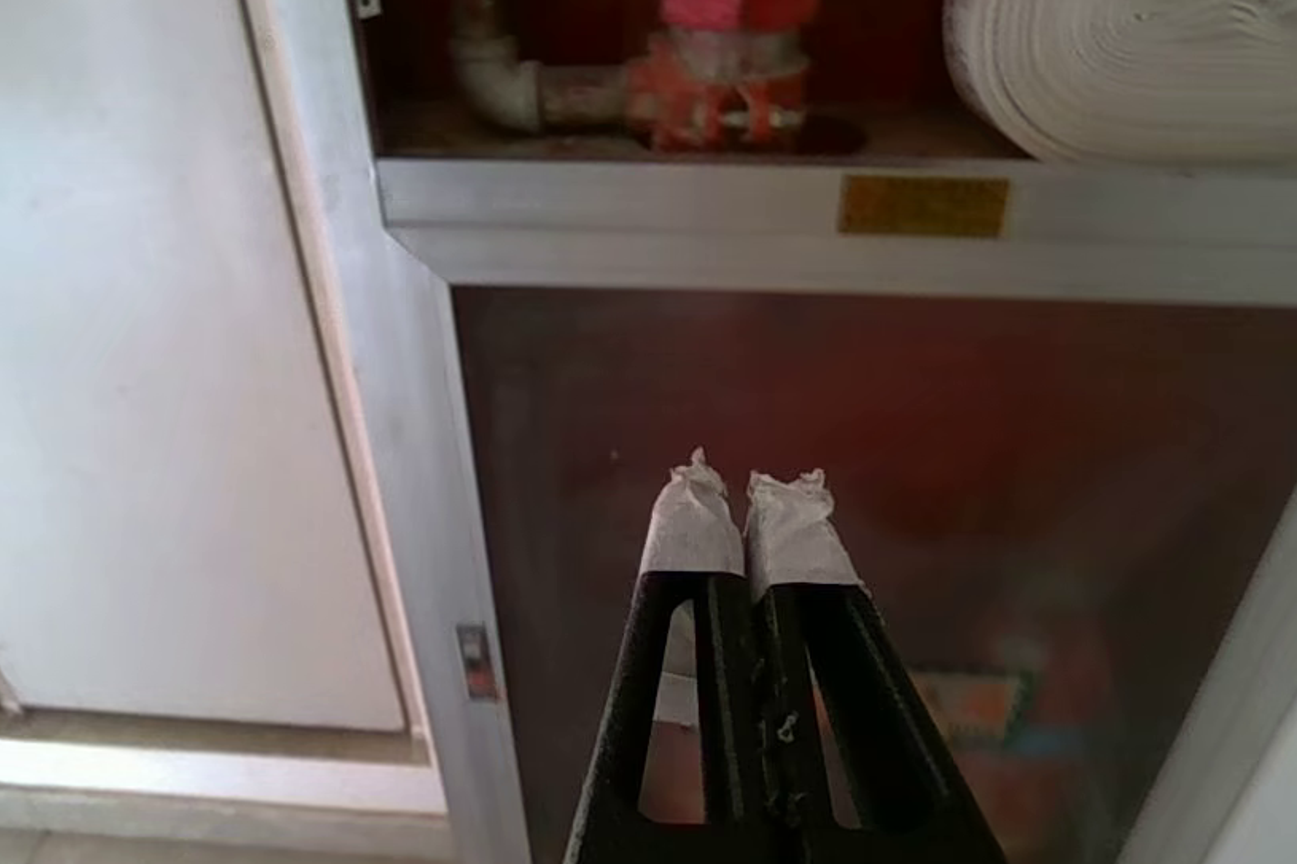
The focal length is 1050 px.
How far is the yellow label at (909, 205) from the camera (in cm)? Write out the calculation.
Actual span ≈ 9.3 cm
Opposite edges: (839, 204), (1004, 208)
Span in pixels = √((1004 - 839)² + (208 - 204)²) = 165 px
Distance from the camera = focal length × actual span / span in pixels = 1050 × 9.3 / 165 = 59.2 cm
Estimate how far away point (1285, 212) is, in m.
0.572
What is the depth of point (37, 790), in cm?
135.3
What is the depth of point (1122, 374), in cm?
64.5
